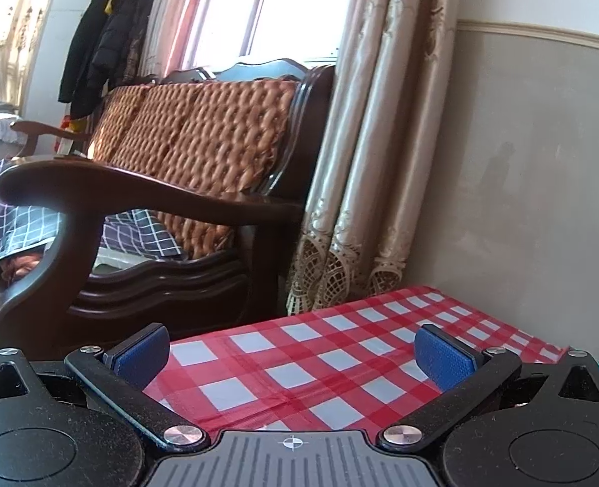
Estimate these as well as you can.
I want to know how far the point at (284, 159) is from the camera. Measure in inches. Leave out the unit.

31.1

camera to the point at (62, 91) distance pls
Measure in inches. Leave out the unit.

67.4

How far off is the point at (33, 98) from whoever took this picture? Measure in inches. Leave out the unit.

81.7

Order the point at (183, 85) and the point at (158, 24) by distance to the camera: which is closest?

point at (183, 85)

Distance from camera to the point at (389, 66): does it exceed 37 in?

No

Estimate, in the real 3D scene, the distance from the point at (183, 85) to the point at (158, 24). Measure in inches. Leave out the unit.

29.4

So is the point at (505, 182) further from the camera than 10 in, would you say?

Yes

